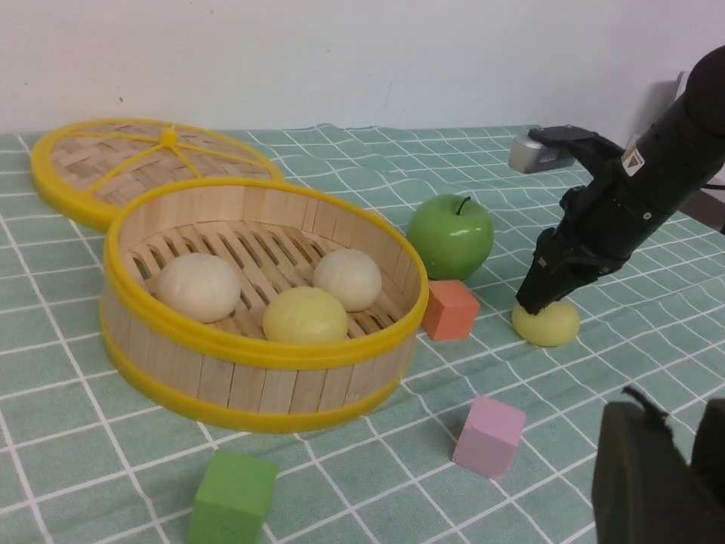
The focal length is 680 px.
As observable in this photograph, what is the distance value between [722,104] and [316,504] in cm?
34.9

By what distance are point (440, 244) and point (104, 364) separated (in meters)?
0.28

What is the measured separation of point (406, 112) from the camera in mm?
970

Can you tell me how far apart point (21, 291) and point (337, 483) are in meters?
0.26

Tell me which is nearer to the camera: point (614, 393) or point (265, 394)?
point (265, 394)

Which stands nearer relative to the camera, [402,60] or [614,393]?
[614,393]

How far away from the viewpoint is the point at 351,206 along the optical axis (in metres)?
0.57

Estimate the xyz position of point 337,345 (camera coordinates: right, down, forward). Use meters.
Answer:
(-0.015, 0.044, 0.405)

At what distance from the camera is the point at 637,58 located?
121.2 cm

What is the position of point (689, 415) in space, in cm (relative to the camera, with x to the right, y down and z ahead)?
(25.8, 11.3, 52.4)

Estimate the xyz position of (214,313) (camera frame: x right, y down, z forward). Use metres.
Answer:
(-0.095, 0.027, 0.449)

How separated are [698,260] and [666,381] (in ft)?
1.04

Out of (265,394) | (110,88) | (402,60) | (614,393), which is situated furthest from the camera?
(402,60)

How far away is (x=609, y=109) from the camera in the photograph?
49.27 inches

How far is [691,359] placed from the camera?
0.60 m

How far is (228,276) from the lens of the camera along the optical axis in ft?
1.51

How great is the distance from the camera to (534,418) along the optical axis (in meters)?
0.47

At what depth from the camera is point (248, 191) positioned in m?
0.57

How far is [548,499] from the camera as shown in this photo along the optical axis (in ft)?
1.34

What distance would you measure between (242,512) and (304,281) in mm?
218

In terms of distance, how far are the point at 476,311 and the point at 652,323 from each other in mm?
223

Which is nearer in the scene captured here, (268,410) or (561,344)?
(268,410)

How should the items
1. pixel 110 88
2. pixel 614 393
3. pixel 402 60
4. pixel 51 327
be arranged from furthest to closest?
pixel 402 60 > pixel 110 88 > pixel 614 393 > pixel 51 327
